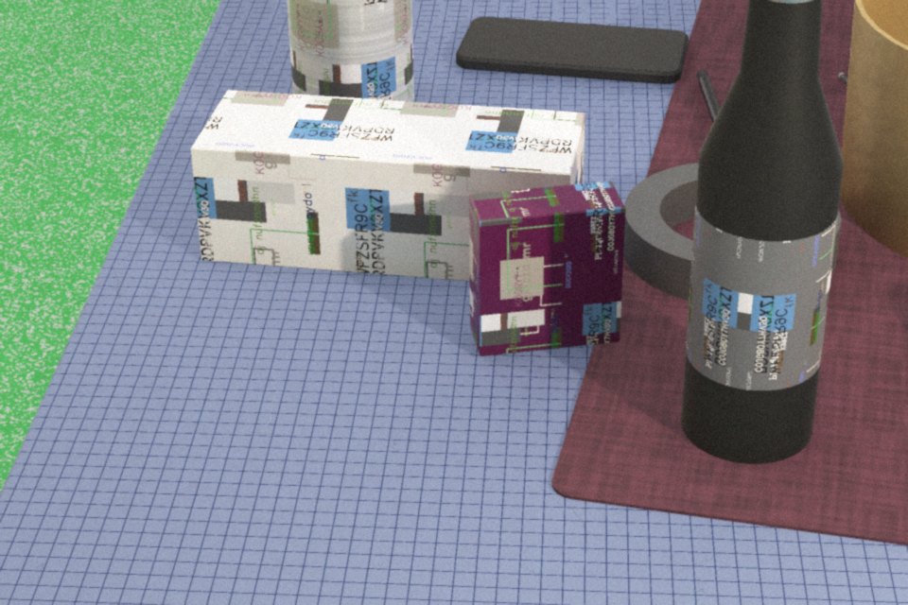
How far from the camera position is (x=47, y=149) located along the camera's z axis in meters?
2.560

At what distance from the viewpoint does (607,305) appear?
0.883m

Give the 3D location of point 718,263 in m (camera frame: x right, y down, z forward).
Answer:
(0.112, -0.017, 0.767)

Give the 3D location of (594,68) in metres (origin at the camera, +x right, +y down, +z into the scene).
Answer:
(0.089, -0.148, 1.148)

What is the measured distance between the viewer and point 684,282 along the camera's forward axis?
3.031 ft

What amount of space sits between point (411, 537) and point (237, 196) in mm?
249

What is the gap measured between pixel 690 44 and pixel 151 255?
1.353 ft

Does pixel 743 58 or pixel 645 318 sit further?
pixel 645 318

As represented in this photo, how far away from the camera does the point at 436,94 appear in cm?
114.0

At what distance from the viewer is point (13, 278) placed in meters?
2.266

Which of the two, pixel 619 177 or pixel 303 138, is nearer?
pixel 303 138

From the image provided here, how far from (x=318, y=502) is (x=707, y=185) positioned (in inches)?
8.54

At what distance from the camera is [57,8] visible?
298.6 centimetres

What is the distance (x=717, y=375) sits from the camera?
795 mm

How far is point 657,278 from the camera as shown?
93.5 centimetres

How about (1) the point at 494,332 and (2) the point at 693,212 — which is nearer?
(1) the point at 494,332

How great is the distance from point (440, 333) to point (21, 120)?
1.860 m
